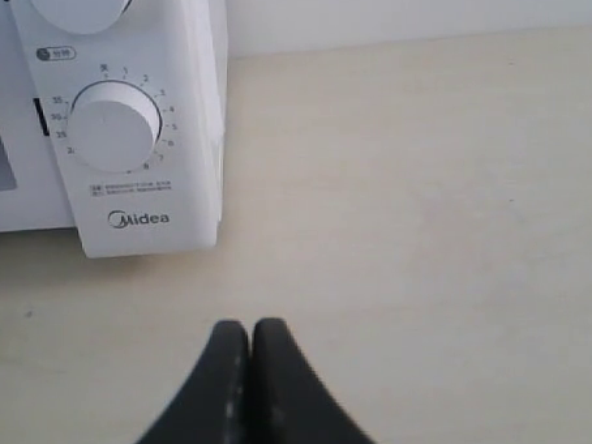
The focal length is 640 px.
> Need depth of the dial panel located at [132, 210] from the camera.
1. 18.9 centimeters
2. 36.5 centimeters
2
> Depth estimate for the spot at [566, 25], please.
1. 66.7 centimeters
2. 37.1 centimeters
1
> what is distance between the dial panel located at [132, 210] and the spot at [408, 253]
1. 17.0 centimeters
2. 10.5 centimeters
1
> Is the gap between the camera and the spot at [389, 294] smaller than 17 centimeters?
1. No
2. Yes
1
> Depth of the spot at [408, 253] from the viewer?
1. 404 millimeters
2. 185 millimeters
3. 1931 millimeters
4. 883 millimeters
1
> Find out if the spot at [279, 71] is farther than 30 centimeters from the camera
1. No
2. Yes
2
